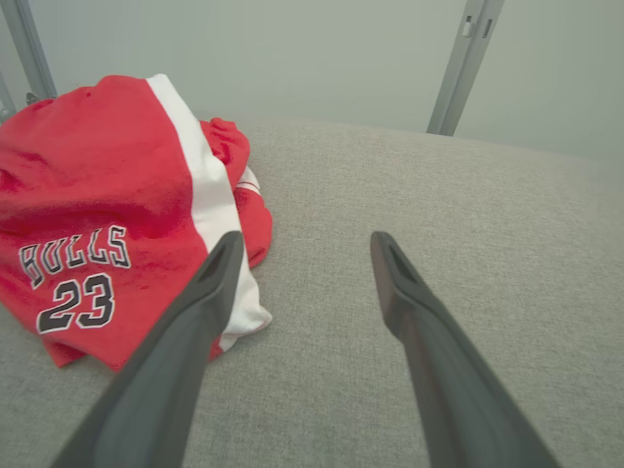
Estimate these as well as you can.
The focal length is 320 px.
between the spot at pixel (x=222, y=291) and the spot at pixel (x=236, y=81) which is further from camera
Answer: the spot at pixel (x=236, y=81)
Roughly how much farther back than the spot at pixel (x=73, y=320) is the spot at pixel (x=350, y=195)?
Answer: 14.6 cm
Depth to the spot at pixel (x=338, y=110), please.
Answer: 75.9 cm
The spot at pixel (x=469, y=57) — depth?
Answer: 67.4 cm
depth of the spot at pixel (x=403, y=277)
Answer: 8.5 cm
